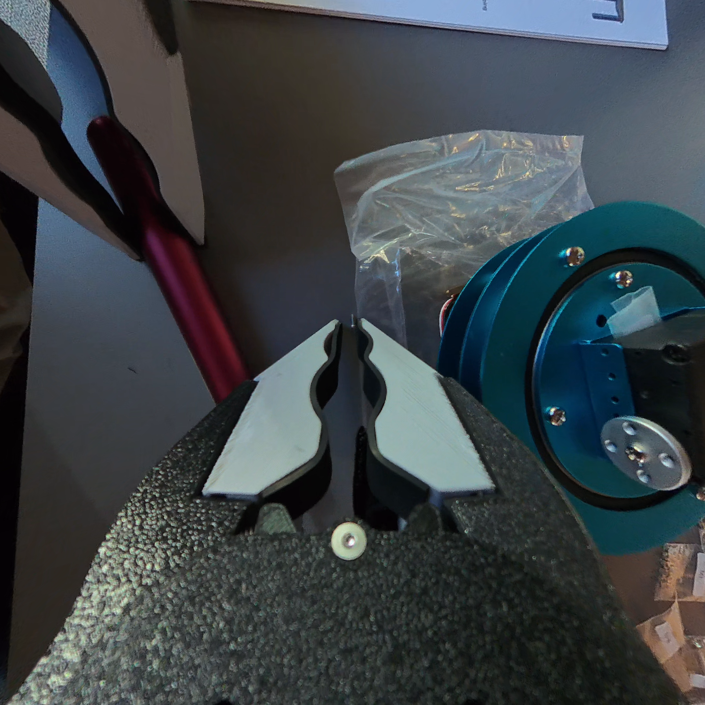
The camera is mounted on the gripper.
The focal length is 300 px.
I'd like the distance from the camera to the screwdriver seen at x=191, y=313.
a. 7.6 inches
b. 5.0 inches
b.
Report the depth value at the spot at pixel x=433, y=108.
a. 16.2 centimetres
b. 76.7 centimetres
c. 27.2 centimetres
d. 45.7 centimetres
a.
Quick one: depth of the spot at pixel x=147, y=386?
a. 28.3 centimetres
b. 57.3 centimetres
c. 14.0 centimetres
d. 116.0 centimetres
c.
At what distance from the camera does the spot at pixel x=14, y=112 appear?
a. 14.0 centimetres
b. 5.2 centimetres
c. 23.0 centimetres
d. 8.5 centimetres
d.
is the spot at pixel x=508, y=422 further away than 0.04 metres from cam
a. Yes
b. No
a.
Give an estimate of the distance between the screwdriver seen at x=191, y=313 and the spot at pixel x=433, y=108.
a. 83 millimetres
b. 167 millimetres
b.
